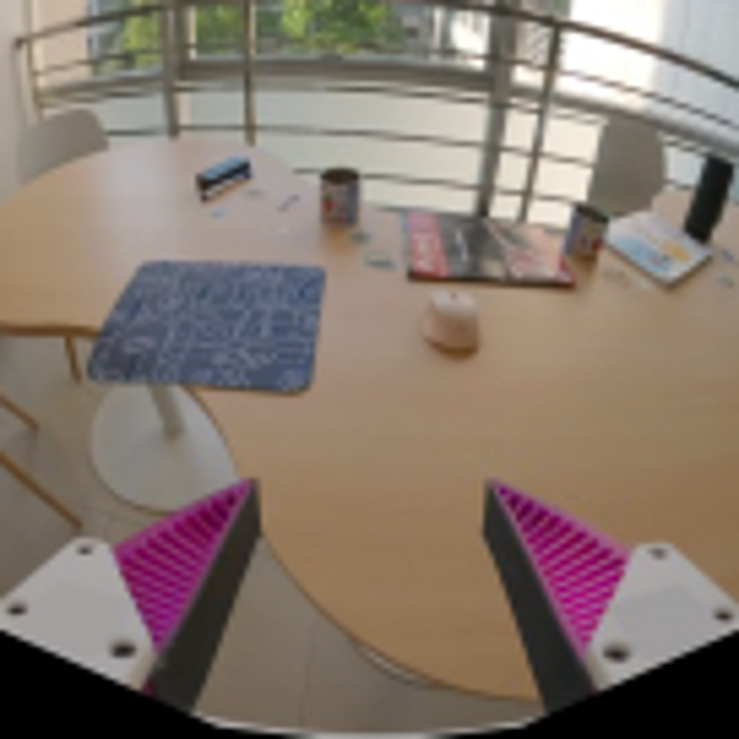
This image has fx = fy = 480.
Input: Give the depth of point x=681, y=133 relative to the camera. In cm, please.
Output: The depth is 173.7 cm.
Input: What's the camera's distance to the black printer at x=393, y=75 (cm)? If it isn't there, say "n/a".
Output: n/a
Input: Farther one, point x=649, y=486 or point x=627, y=62?
Output: It would be point x=627, y=62.
Input: Depth-wise, how much farther is point x=13, y=388 than the dark blue patterned mouse mat at x=209, y=323 (cm)? If it isn't there, say "n/a".
Output: My estimate is 81.6 cm.
